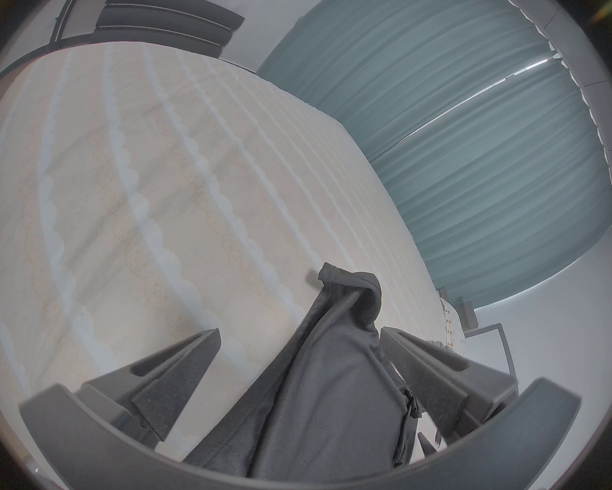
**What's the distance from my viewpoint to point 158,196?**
Point 158,196 sits about 11.9 centimeters away.

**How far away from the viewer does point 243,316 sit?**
Maybe 13.6 centimeters.

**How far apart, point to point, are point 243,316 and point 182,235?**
roughly 8.5 centimeters

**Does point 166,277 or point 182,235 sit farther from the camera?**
I'd go with point 182,235.

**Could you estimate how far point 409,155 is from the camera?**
Its depth is about 114.3 centimeters.

